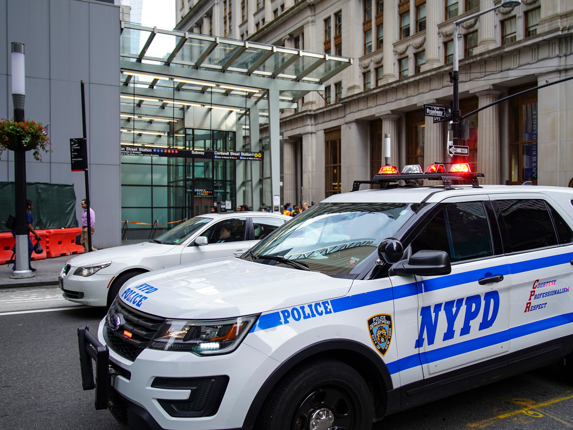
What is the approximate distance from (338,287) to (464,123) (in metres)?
15.5

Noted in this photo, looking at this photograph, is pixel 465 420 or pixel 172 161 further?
pixel 172 161

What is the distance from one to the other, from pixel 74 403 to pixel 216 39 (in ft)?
58.2

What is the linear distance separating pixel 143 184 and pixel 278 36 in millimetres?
32402

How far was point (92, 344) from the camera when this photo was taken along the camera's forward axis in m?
3.18

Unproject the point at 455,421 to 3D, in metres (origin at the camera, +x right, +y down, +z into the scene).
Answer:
(1.35, 1.64, 3.80)

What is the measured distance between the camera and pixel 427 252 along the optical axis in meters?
3.18

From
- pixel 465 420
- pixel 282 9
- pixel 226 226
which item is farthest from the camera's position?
pixel 282 9

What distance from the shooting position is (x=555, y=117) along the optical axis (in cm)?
2636

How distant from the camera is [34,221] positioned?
1756 centimetres

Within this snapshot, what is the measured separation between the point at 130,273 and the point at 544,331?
5934 mm

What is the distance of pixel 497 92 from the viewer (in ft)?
99.5

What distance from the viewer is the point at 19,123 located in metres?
12.4

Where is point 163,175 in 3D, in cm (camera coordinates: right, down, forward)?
(-680, -217, 2798)

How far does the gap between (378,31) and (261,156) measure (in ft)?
74.6

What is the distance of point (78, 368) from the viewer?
530 centimetres

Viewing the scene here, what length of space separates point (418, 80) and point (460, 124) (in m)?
19.8

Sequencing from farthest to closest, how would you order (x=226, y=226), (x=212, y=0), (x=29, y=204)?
1. (x=212, y=0)
2. (x=29, y=204)
3. (x=226, y=226)

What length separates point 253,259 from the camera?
4.09m

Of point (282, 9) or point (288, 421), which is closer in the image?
point (288, 421)

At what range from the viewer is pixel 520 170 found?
29823mm

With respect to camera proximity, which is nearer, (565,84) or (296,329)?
(296,329)

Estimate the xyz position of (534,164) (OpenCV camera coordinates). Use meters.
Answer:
(14.77, -3.00, 28.42)
